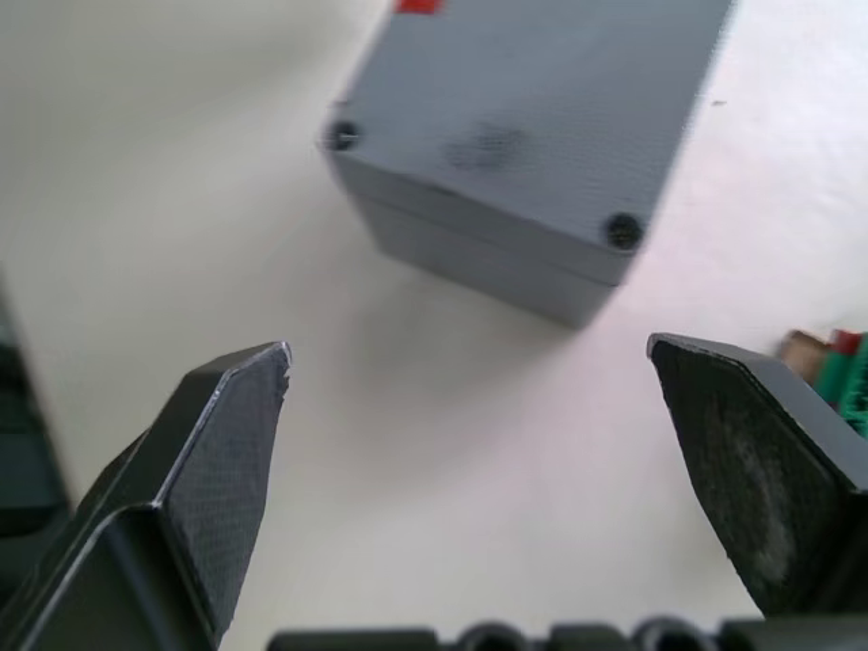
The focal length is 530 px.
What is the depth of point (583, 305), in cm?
12.9
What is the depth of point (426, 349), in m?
0.157
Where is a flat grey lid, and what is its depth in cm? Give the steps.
Position in the image: (543, 117)
Edge pixels: (387, 27), (683, 131)
Size in the image = sqrt((683 - 387)^2 + (131 - 27)^2) = 314 px
Actual size ≈ 6.7 cm
Distance from the camera = focal length * actual size / size in the image = 530 * 6.7 / 314 = 11.3 cm
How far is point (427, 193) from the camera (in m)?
0.111
